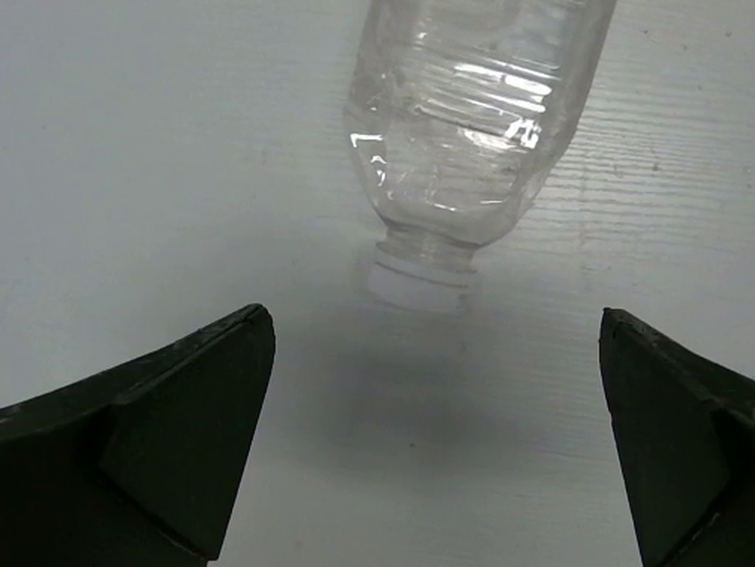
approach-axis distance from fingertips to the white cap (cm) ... 4
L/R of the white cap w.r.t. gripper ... left
